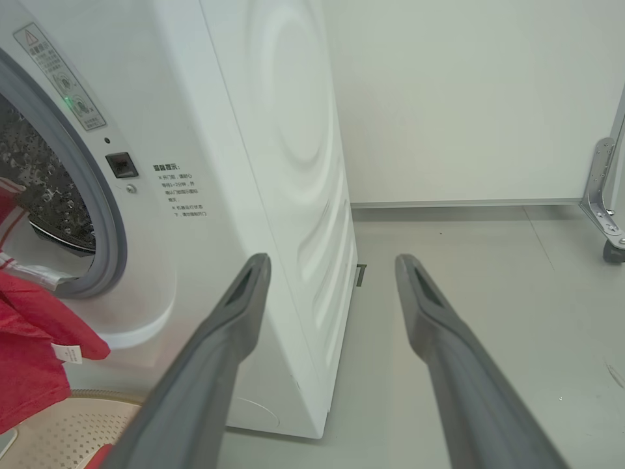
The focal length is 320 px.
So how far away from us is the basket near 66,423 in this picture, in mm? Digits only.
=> 499
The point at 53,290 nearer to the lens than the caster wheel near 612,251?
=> yes
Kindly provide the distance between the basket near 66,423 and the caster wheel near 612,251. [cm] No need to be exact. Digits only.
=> 115
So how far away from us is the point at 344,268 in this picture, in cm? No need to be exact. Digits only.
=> 69
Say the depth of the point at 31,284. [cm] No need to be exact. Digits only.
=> 33
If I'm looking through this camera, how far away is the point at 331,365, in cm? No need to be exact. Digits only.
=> 54
